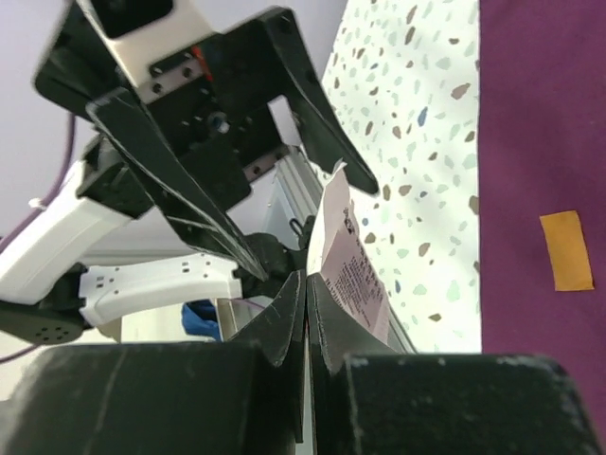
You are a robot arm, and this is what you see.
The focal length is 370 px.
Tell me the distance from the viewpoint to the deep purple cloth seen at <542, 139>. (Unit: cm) Looks like 28.2 cm.
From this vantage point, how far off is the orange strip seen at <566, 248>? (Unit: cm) The orange strip seen at <566, 248> sits about 26.5 cm away.
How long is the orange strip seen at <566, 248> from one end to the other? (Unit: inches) I make the orange strip seen at <566, 248> about 2.2 in.
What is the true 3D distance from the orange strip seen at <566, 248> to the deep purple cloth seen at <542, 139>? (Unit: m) They're about 0.085 m apart.
